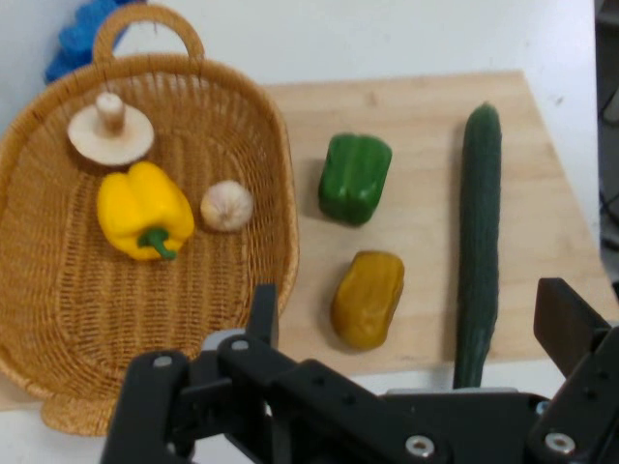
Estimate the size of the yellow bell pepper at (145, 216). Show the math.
True size ≈ 8.2 cm
Endpoints: (127, 173), (162, 257)
Size in the image = √((162 - 127)² + (257 - 173)²) = 91 px
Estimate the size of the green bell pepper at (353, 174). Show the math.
True size ≈ 8.7 cm
Endpoints: (342, 221), (364, 135)
Size in the image = √((364 - 342)² + (221 - 135)²) = 89 px
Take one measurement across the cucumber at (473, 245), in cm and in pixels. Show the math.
True size ≈ 3.4 cm
Endpoints: (459, 245), (497, 246)
Size in the image = √((497 - 459)² + (246 - 245)²) = 38 px
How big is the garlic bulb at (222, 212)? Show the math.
True size ≈ 4.8 cm
Endpoints: (211, 227), (242, 186)
Size in the image = √((242 - 211)² + (227 - 186)²) = 51 px
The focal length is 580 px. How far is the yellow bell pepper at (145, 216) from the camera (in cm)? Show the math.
Depth = focal length · true size / size in the image = 580 · 8.2 / 91 = 52.3 cm
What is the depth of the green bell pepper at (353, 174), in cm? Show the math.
Depth = focal length · true size / size in the image = 580 · 8.7 / 89 = 56.7 cm
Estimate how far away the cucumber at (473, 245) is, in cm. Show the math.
Depth = focal length · true size / size in the image = 580 · 3.4 / 38 = 51.9 cm
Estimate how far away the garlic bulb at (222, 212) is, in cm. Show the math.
Depth = focal length · true size / size in the image = 580 · 4.8 / 51 = 54.6 cm
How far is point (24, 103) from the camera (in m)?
0.679
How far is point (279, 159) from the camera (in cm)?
54.5
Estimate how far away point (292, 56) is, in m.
0.716
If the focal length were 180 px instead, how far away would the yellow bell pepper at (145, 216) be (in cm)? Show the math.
Depth = focal length · true size / size in the image = 180 · 8.2 / 91 = 16.2 cm
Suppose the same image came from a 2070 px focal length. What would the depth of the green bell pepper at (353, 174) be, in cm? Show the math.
Depth = focal length · true size / size in the image = 2070 · 8.7 / 89 = 202.3 cm
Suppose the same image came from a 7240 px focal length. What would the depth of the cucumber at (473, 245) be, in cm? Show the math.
Depth = focal length · true size / size in the image = 7240 · 3.4 / 38 = 647.8 cm
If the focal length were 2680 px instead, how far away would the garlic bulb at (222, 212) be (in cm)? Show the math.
Depth = focal length · true size / size in the image = 2680 · 4.8 / 51 = 252.2 cm
